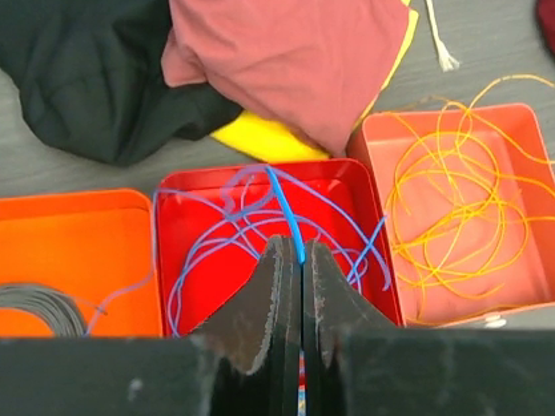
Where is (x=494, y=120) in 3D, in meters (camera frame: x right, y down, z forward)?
(0.226, -0.091, 0.527)

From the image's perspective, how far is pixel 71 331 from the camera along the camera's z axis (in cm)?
43.2

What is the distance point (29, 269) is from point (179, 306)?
127 millimetres

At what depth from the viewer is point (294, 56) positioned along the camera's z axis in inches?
16.36

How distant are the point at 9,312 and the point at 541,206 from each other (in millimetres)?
489

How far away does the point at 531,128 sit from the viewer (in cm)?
50.3

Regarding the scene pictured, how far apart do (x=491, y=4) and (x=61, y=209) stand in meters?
0.53

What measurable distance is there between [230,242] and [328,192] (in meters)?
0.11

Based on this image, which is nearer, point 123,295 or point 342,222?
point 123,295

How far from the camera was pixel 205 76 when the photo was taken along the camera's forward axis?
43.3 centimetres

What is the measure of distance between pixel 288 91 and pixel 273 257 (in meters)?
0.33

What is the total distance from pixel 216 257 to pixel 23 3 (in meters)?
0.27

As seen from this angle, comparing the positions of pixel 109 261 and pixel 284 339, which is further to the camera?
pixel 109 261

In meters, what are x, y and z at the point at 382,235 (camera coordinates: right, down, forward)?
(0.091, 0.024, 0.447)

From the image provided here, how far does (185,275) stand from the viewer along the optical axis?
18.20 inches

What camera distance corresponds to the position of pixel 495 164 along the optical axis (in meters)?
0.54

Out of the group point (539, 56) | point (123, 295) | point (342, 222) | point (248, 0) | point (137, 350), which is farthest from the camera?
point (539, 56)

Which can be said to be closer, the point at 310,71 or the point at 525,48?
the point at 310,71

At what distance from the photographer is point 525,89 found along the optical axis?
0.58 meters

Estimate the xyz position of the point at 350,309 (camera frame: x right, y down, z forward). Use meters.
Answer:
(0.013, 0.018, 0.092)

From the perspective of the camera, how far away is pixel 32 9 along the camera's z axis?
44.9cm

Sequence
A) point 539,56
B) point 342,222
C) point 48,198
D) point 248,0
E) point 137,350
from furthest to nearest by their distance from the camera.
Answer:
point 539,56, point 342,222, point 48,198, point 248,0, point 137,350

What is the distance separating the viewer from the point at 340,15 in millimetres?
449
